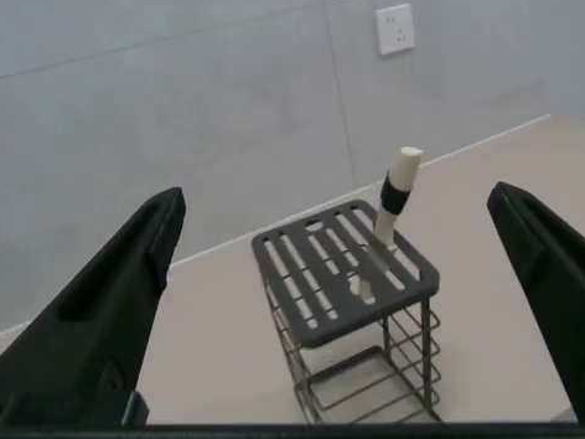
Query: farther from camera: the point at (365,375) or the point at (52,230)?
Result: the point at (52,230)
Query: farther from camera: the point at (79,253) or the point at (207,399)?
Result: the point at (79,253)
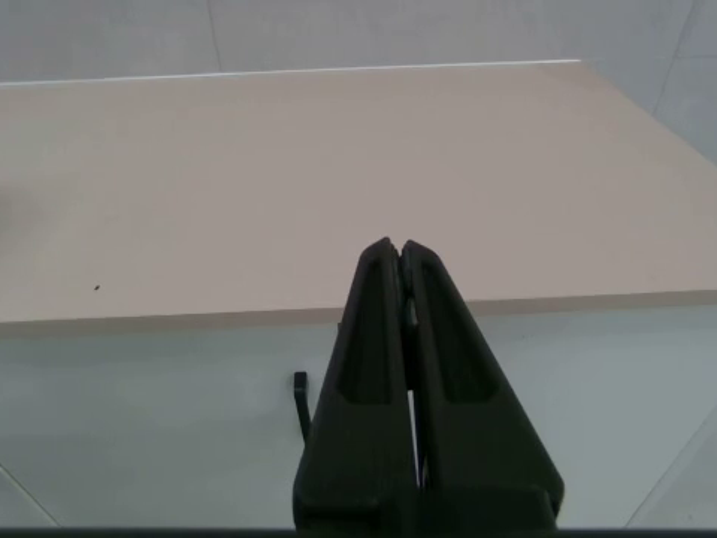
Query: farther from camera: the point at (277,238) or the point at (217,180)?
Result: the point at (217,180)
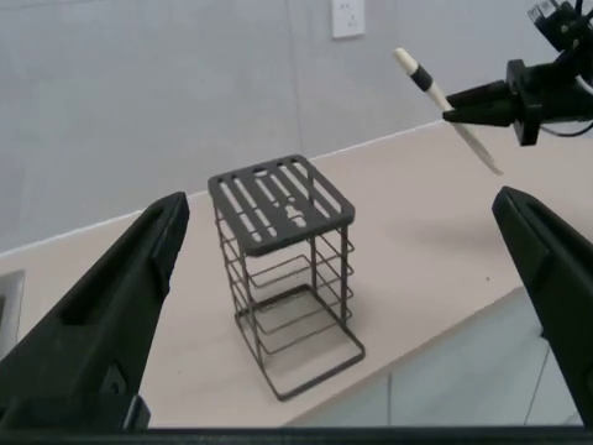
Query: farther from camera: the point at (180,305) or the point at (389,373)?
Result: the point at (180,305)
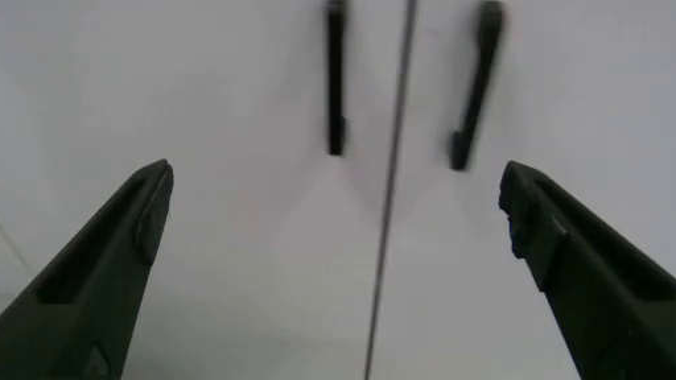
Query: farther from camera: the point at (553,227) or the point at (167,128)?
Result: the point at (167,128)
